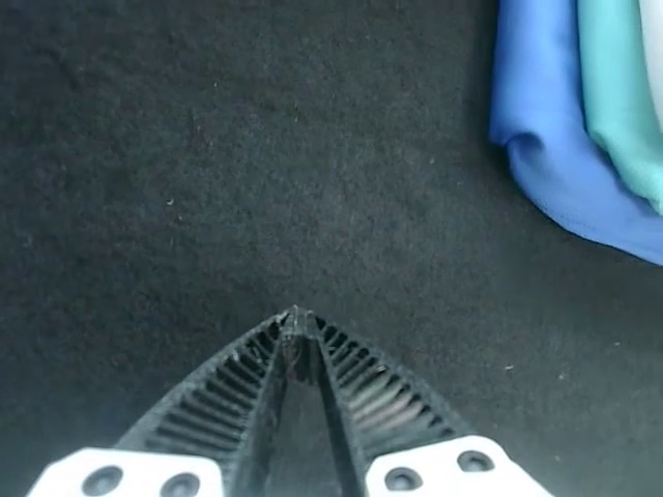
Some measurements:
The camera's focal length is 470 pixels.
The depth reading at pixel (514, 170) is 17 cm.
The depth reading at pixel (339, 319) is 15 cm.
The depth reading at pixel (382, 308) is 16 cm.
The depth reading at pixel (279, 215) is 16 cm.
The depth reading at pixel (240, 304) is 15 cm.
